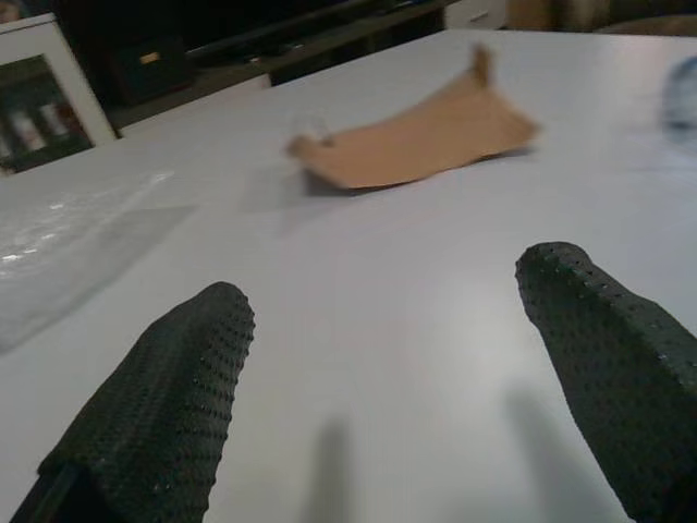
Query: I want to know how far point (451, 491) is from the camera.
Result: ~0.147 m.
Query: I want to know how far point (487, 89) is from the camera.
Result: ~0.375 m.
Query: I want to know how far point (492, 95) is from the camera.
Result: ~0.370 m.
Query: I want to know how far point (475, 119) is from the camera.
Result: ~0.375 m.
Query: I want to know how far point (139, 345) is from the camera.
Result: ~0.070 m.
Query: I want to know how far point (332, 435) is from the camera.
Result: ~0.175 m.
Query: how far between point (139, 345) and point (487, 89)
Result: ~0.376 m.
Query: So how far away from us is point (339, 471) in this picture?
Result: ~0.162 m.
